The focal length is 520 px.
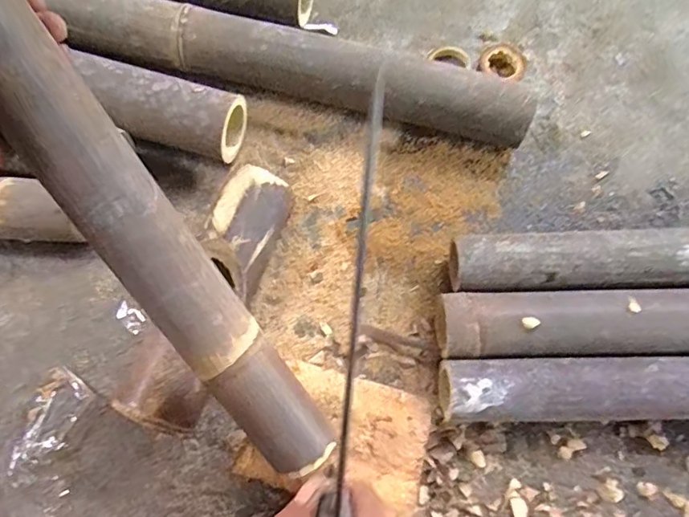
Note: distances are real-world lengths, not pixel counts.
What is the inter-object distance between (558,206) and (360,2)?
14.87 inches

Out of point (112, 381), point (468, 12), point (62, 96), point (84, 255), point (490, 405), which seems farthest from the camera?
point (468, 12)

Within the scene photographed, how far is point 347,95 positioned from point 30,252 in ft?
1.334

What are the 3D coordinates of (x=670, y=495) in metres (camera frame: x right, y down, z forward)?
(0.316, 0.230, 0.502)

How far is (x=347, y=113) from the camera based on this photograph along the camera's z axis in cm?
64.0

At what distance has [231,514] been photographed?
0.497 metres

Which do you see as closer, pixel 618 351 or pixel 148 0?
pixel 618 351

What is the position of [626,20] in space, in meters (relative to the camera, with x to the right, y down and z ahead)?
(0.372, -0.314, 0.684)

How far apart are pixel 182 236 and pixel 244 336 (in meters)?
0.089

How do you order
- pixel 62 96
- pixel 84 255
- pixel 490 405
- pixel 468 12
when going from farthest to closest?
pixel 468 12, pixel 84 255, pixel 490 405, pixel 62 96

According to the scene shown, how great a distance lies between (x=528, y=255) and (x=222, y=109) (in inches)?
14.09

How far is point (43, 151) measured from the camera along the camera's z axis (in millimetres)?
335

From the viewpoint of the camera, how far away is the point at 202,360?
39.2 cm

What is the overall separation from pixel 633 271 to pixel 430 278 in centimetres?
20.3

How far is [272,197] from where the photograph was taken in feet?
1.824

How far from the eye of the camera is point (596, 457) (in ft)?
1.694

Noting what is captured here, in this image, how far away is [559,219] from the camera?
59.9cm

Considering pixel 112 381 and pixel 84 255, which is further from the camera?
pixel 84 255

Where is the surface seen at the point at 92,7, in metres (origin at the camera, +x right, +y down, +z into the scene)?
(-0.298, -0.297, 0.614)

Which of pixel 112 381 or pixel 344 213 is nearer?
pixel 112 381

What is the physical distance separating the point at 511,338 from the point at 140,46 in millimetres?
545

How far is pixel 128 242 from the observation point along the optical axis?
14.15 inches

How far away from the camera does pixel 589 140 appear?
631mm
